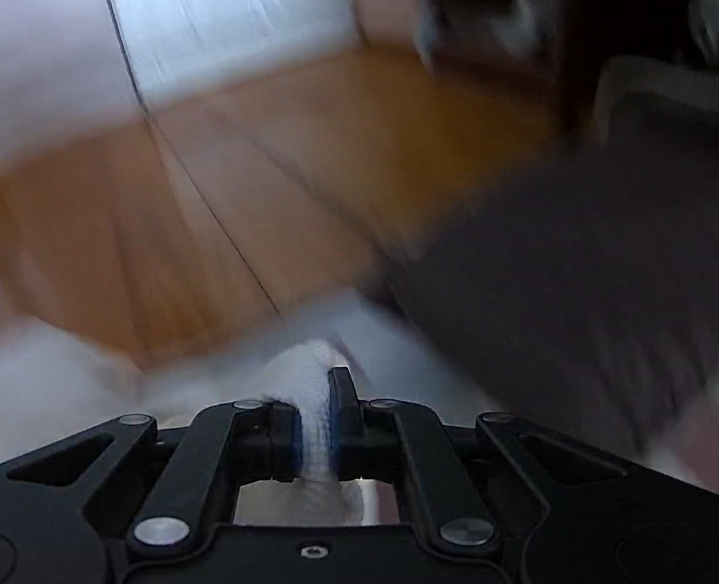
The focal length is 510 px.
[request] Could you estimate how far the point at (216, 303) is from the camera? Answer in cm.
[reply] Around 49.3 centimeters.
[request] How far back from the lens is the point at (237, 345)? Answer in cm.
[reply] The depth is 43.4 centimeters.
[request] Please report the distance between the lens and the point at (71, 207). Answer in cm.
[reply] I'd estimate 74.2 centimeters.
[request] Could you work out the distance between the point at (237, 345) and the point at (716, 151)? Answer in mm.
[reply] About 460 millimeters apart.
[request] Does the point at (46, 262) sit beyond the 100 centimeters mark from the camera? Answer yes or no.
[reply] no
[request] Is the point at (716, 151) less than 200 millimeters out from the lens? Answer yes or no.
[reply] no
